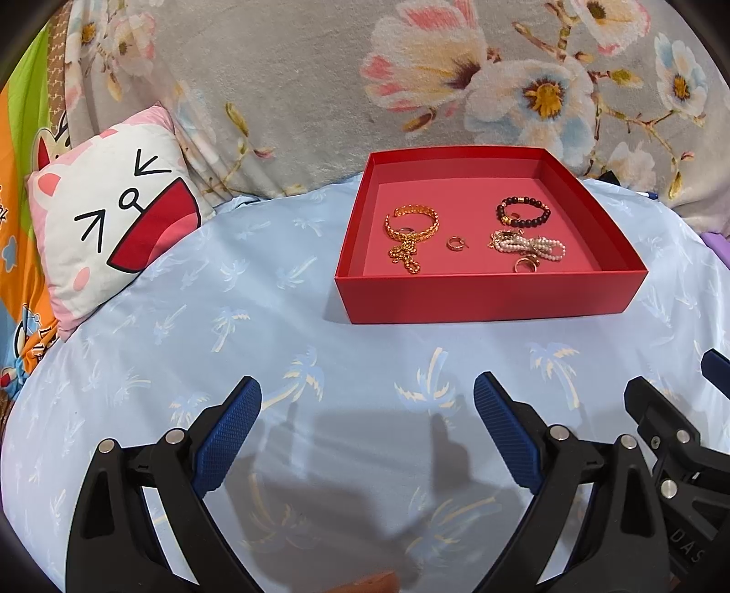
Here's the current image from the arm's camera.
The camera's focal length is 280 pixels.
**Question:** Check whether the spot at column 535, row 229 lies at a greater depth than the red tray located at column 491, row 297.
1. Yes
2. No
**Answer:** 1

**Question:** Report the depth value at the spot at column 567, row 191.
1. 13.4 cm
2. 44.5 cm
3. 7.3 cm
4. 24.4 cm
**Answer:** 4

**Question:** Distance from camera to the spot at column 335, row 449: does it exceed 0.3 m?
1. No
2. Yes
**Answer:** 1

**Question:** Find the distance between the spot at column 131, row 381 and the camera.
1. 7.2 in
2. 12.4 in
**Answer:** 1

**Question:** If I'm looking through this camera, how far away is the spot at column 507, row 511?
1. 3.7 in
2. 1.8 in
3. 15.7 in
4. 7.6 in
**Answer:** 1

